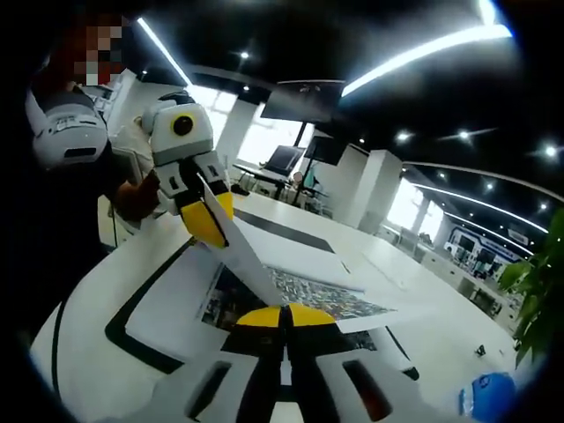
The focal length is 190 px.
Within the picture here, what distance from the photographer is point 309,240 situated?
1.730 ft

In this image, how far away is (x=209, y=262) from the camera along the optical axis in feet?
0.741

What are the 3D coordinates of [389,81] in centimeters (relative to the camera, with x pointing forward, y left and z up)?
(196.2, -163.4, 212.3)

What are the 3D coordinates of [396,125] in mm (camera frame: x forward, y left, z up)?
(3032, -2322, 1928)

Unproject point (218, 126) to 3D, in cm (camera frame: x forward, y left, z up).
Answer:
(428.5, 177.1, 242.2)

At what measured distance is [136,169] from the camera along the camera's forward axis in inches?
23.56

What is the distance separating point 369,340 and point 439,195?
6669mm

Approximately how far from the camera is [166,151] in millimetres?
167

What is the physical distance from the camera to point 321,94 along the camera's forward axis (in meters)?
0.967

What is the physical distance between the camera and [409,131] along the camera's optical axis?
2.952 metres

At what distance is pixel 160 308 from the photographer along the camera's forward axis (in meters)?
0.122

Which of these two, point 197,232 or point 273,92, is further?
point 273,92

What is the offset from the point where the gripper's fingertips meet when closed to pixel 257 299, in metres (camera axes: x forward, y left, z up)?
(0.066, 0.042, -0.036)

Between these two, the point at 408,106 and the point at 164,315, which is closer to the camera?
the point at 164,315

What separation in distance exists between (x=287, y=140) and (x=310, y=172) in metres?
2.792

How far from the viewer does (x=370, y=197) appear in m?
4.273

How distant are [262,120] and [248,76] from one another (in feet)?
4.533

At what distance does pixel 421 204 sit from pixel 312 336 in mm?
6733

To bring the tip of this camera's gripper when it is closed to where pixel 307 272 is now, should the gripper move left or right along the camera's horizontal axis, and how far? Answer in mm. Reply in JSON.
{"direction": "right", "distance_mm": 29}

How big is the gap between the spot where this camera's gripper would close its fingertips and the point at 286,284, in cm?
12.6

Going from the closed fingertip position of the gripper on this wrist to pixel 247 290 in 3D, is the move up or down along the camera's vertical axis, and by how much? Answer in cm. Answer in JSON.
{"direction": "down", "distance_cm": 2.9}

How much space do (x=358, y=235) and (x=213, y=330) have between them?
930mm

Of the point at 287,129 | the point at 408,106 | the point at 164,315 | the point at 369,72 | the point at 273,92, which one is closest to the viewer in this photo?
the point at 164,315

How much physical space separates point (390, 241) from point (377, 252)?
105.85 inches

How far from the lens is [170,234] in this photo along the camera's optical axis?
10.03 inches

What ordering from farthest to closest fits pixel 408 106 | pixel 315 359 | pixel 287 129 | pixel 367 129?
pixel 287 129 → pixel 367 129 → pixel 408 106 → pixel 315 359
